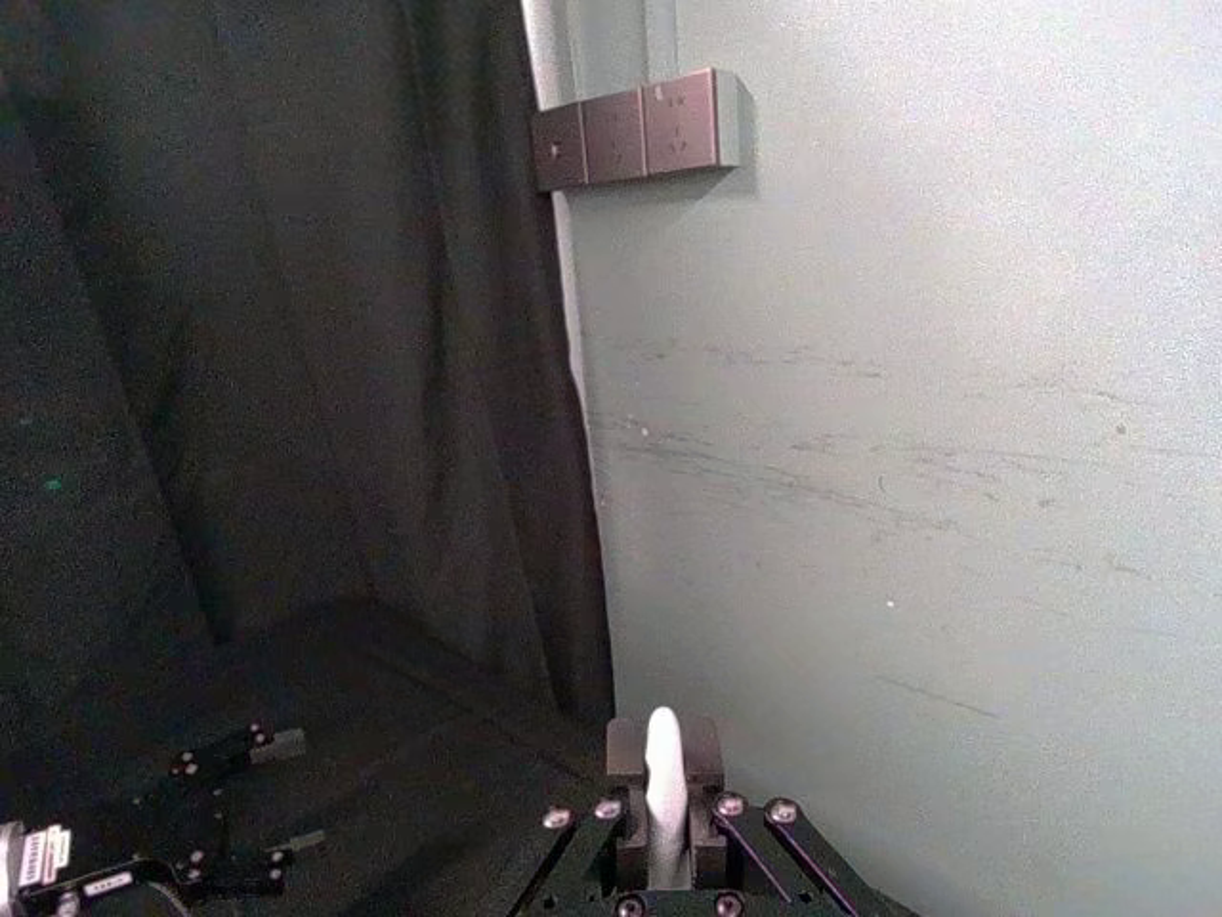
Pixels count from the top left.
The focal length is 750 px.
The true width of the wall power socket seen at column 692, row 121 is 9 cm.
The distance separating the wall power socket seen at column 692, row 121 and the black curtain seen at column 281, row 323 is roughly 50 cm.
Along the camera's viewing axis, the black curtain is 85 cm out.
